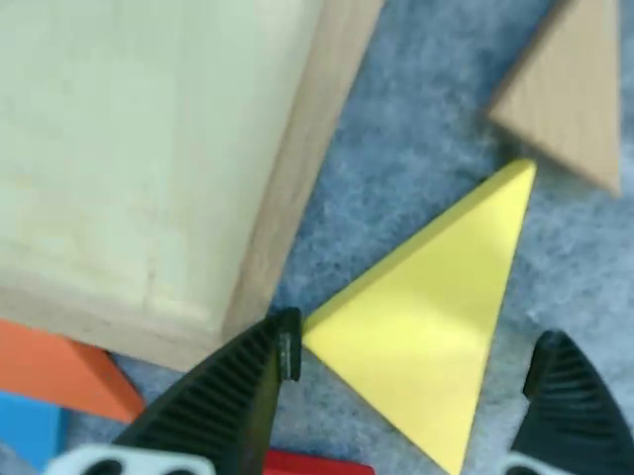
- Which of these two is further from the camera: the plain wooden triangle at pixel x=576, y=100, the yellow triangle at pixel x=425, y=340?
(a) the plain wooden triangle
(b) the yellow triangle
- b
